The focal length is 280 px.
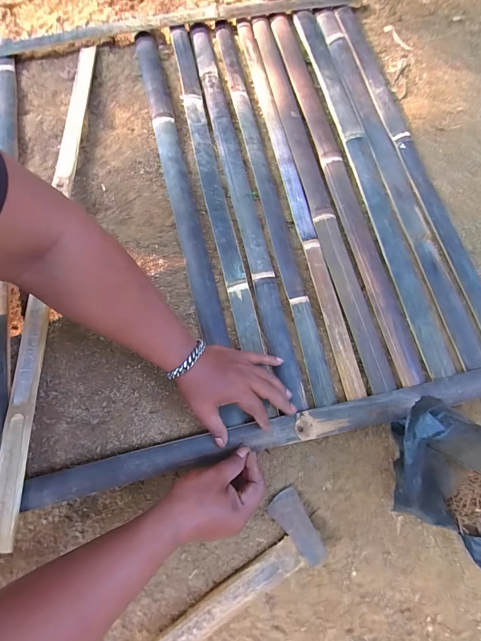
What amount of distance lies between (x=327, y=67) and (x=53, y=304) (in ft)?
2.334

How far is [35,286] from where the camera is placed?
24.1 centimetres

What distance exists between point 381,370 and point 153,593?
17.65 inches

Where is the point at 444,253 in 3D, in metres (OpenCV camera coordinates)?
(0.371, -0.121, 0.502)

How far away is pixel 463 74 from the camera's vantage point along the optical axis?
2.048ft

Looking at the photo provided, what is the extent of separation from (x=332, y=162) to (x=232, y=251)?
270 mm

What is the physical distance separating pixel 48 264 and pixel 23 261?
0.016 meters

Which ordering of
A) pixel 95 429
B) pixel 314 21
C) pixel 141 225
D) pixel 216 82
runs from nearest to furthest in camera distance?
pixel 95 429
pixel 141 225
pixel 216 82
pixel 314 21

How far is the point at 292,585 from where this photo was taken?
36.9 centimetres

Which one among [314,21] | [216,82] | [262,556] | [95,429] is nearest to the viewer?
[262,556]

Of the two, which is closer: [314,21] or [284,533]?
[284,533]

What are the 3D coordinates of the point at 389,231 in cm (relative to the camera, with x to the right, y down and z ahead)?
(26.8, -16.0, 49.7)

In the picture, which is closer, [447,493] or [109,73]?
[447,493]

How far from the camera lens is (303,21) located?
24.08 inches

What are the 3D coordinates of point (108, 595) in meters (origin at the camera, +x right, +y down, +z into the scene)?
(-0.114, 0.237, 0.238)

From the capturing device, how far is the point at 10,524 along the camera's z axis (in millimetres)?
337

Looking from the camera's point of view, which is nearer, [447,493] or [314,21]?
[447,493]

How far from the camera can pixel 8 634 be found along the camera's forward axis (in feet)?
0.634

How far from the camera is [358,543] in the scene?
38.2cm

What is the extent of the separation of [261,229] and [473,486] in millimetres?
515

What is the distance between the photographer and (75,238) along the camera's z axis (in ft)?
0.734

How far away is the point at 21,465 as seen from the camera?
35.6 cm

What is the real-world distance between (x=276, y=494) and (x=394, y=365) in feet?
0.895
